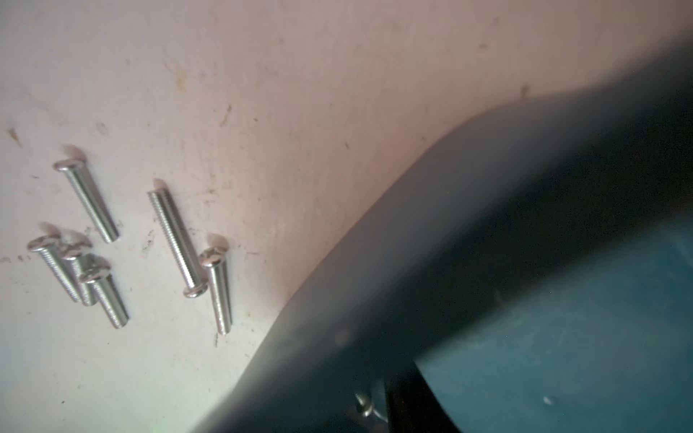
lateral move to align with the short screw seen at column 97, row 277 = left 0.114 m
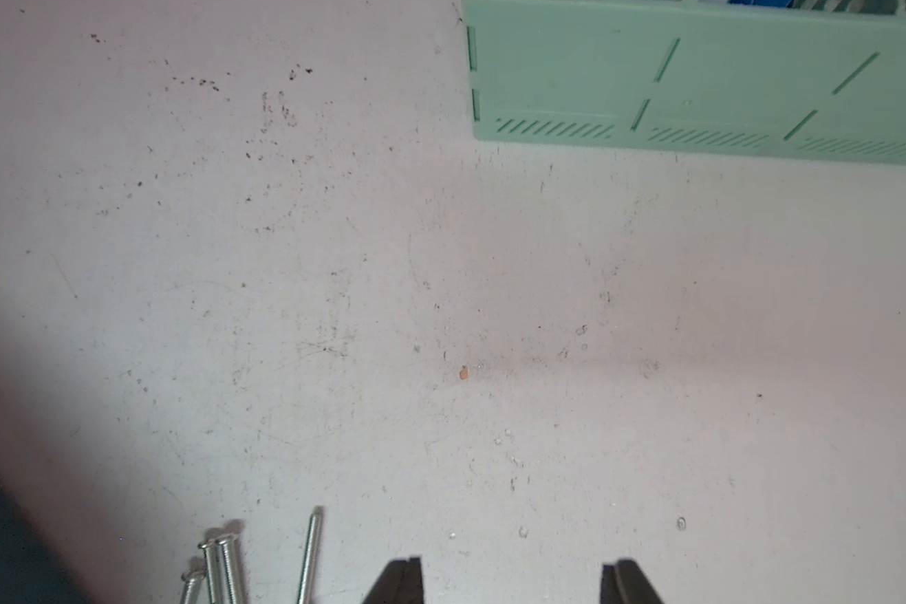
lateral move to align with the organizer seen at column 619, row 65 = right 0.040 m
